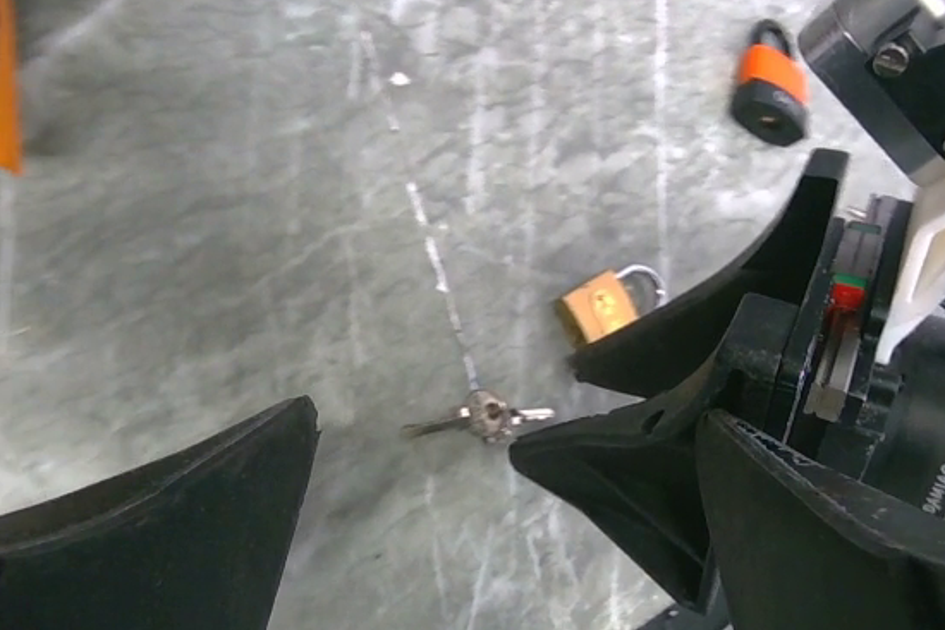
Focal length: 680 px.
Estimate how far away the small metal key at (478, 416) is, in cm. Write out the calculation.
True size ~ 1.8 cm
Endpoints: (477, 434), (480, 390)
Apparent size = sqrt((480 - 477)**2 + (434 - 390)**2) = 44 px
Distance = focal length * true size / apparent size = 680 * 1.8 / 44 = 27.8 cm
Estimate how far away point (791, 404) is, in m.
0.129
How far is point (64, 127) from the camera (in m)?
0.206
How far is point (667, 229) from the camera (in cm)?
33.8
